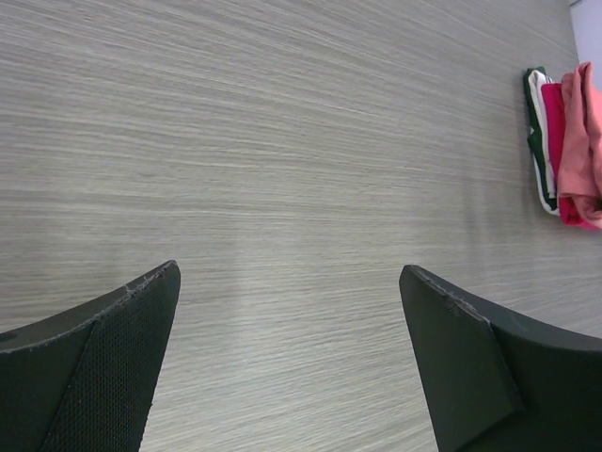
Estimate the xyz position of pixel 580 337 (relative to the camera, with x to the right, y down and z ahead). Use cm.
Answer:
(5.9, 2.3, 7.7)

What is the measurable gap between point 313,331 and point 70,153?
0.696 feet

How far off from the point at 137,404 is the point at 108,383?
22 millimetres

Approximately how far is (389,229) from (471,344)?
0.893 feet

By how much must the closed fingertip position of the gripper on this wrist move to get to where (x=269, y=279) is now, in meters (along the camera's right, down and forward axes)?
(-0.022, 0.021, 0.135)

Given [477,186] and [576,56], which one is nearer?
[477,186]

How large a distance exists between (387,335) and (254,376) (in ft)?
0.44

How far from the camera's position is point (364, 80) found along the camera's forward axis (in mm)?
373

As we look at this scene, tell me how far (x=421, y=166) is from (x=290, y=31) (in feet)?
0.63

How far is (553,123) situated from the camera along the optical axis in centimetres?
51.9

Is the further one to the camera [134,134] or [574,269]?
[574,269]

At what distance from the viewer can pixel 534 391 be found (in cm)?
6.9

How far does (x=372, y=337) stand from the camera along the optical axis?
328mm

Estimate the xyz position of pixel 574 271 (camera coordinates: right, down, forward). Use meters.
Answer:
(0.411, 0.066, 0.550)

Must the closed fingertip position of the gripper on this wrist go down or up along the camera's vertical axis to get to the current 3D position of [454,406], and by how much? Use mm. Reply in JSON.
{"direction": "down", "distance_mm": 32}

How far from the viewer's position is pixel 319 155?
1.075 ft

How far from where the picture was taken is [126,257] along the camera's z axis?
0.23 m

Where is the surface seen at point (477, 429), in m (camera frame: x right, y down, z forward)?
(0.043, 0.050, 0.090)

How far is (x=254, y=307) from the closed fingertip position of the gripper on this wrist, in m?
0.14

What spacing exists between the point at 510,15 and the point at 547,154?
23.4 cm

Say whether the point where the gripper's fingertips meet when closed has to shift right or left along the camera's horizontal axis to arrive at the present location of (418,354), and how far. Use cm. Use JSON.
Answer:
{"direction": "right", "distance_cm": 4.5}

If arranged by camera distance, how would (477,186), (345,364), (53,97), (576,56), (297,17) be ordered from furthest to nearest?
(576,56), (477,186), (297,17), (345,364), (53,97)

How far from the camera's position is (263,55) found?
0.31 metres

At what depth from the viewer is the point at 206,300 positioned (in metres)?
0.26

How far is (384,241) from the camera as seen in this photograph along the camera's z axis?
353mm

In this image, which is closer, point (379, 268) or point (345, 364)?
point (345, 364)

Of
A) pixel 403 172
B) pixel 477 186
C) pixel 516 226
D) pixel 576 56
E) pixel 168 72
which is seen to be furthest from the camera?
pixel 576 56
